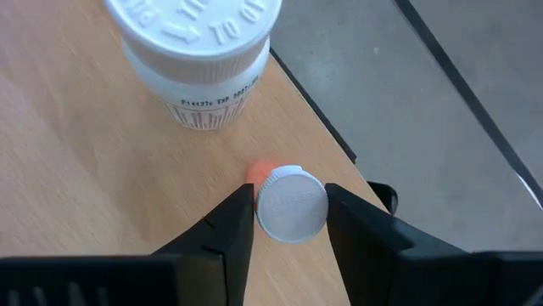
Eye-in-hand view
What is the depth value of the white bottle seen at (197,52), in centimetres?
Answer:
6.5 centimetres.
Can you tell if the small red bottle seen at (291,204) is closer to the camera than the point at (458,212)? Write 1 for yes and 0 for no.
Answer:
1
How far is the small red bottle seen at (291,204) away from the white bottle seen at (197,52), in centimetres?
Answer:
6.0 centimetres.
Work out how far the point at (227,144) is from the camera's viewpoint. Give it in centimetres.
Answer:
15.9 centimetres.
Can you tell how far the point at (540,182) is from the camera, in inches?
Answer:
56.4 inches.
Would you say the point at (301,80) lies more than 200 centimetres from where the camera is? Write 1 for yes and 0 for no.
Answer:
0
